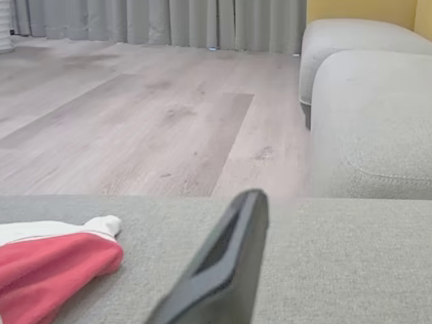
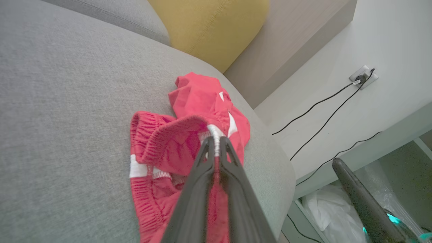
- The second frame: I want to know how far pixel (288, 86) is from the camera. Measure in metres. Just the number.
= 0.93
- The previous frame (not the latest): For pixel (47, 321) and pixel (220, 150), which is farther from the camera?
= pixel (220, 150)
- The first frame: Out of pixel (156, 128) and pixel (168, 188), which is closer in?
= pixel (168, 188)
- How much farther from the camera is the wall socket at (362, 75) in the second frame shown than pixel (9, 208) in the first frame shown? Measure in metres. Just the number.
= 0.26
